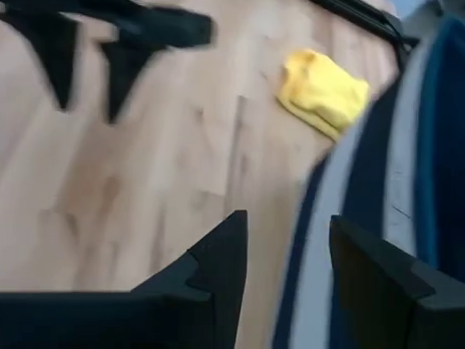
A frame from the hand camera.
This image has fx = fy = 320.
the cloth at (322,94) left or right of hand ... right
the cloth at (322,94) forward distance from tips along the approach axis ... 43.5 centimetres
